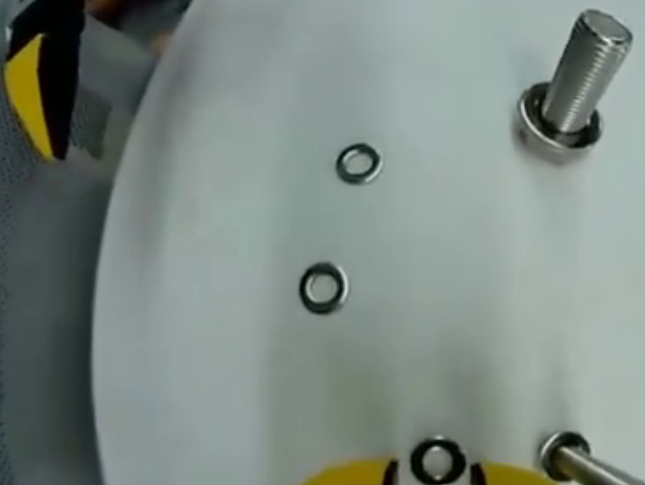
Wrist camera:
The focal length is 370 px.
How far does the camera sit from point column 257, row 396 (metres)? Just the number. 0.133
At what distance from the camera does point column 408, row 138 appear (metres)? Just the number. 0.151
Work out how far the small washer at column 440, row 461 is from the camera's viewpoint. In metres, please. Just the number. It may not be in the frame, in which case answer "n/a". 0.107
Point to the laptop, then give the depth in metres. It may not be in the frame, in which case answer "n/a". n/a
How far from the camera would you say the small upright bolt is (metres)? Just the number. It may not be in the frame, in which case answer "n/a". 0.060
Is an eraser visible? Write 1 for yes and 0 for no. 0
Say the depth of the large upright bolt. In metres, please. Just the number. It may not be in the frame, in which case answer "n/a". 0.097
